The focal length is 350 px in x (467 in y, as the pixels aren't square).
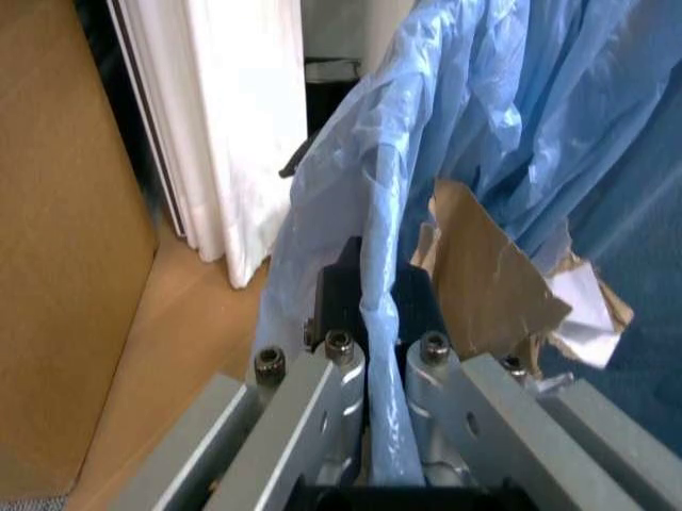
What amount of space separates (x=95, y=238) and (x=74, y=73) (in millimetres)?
155

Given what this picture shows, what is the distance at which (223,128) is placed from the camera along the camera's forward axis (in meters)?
0.463

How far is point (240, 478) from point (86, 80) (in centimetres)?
52.0

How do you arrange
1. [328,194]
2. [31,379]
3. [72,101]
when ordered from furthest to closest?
[72,101], [31,379], [328,194]

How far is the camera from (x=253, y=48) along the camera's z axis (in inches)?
17.67

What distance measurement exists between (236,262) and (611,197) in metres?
0.495

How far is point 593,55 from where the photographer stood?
0.157m

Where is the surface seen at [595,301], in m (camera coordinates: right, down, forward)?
(0.113, 0.015, 0.152)

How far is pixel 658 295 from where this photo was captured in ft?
0.613

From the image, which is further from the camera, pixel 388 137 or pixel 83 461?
pixel 83 461

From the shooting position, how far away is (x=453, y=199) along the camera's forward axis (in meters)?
0.179

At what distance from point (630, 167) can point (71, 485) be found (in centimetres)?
59.9

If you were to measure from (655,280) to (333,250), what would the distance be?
18.1 cm

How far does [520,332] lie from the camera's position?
15.4cm

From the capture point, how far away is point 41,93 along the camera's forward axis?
0.367 m

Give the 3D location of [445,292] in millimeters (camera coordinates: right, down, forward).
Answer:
(56, 14, 182)

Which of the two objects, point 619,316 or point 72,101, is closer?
point 619,316

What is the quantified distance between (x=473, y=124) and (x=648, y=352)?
5.62 inches

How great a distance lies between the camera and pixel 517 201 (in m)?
0.184

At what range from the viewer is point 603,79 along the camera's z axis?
0.526ft

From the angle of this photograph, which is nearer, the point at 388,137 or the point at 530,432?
the point at 530,432

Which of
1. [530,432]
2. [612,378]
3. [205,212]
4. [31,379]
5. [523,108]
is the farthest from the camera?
[205,212]

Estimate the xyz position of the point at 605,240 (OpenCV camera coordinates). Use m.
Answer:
(0.150, -0.007, 0.192)
